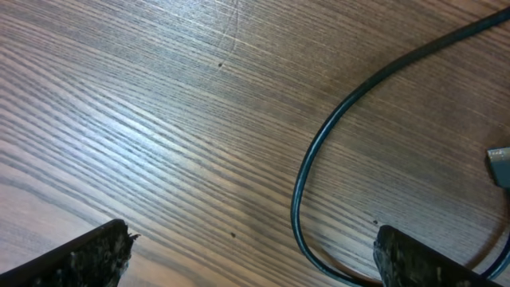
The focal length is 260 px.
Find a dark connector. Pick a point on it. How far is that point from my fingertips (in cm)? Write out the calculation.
Where the fingertips would meet: at (252, 235), depth ≈ 9.5 cm
Dark connector: at (498, 155), depth ≈ 15.1 cm
Ahead = object depth - fingertip depth = 15.1 - 9.5 = 5.6 cm
Right of the fingertips ≈ 14.5 cm
Down from the fingertips ≈ -2.7 cm
Distance = √(ahead² + right² + down²) = √(5.6² + 14.5² + (-2.7)²) = 15.8 cm
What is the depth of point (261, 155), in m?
0.171
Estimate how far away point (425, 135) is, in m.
0.154
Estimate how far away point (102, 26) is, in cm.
15.4
